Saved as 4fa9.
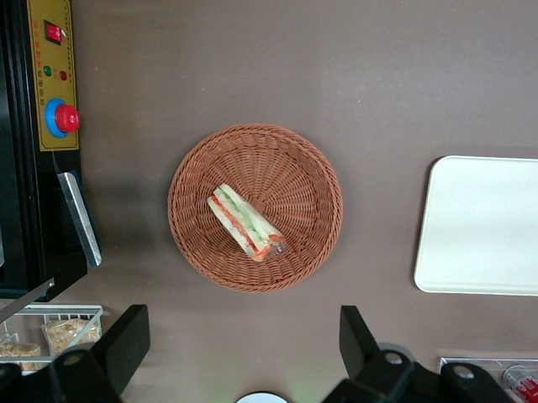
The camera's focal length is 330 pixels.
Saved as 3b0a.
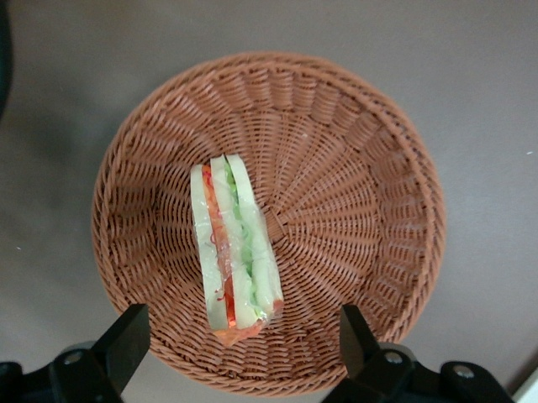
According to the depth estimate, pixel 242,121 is 11.7 in from the camera.
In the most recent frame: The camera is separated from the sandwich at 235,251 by 9.1 in.
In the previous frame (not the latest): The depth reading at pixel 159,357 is 26.8 in.
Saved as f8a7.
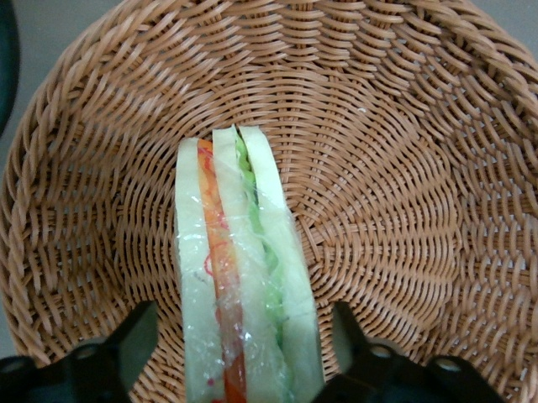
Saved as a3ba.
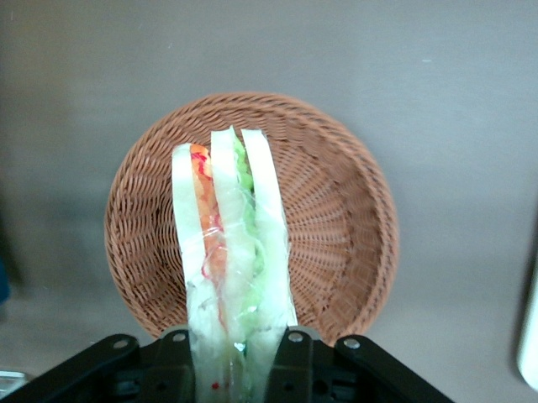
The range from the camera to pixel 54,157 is 15.0 in.
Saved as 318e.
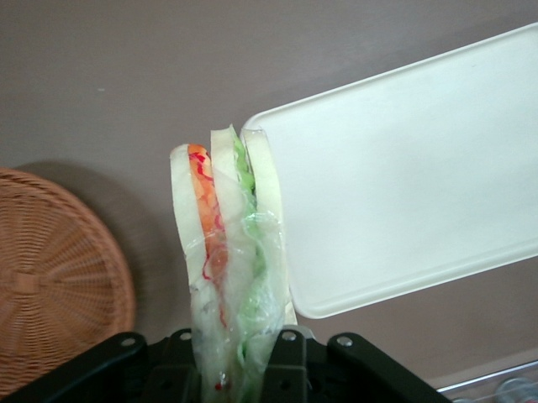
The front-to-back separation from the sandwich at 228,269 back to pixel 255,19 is 9.4 in.
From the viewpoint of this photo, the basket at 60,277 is 15.8 in away.
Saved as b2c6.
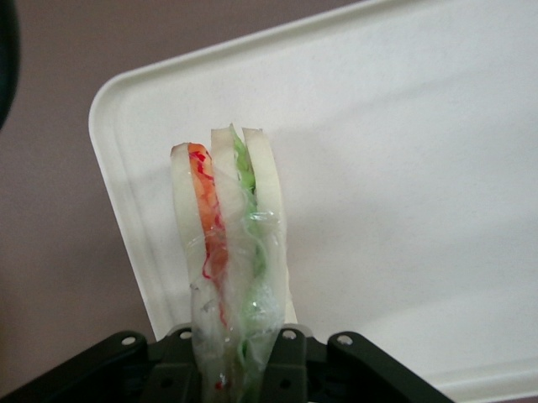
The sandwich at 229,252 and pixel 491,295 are 7.5 in apart.
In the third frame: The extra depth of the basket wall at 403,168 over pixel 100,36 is 1.7 in.
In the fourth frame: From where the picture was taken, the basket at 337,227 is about 13.9 in away.
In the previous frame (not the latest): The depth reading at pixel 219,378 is 4.2 in.
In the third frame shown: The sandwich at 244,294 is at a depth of 4.8 in.
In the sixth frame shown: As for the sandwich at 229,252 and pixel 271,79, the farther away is pixel 271,79.
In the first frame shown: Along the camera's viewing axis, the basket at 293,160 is 22.3 in out.
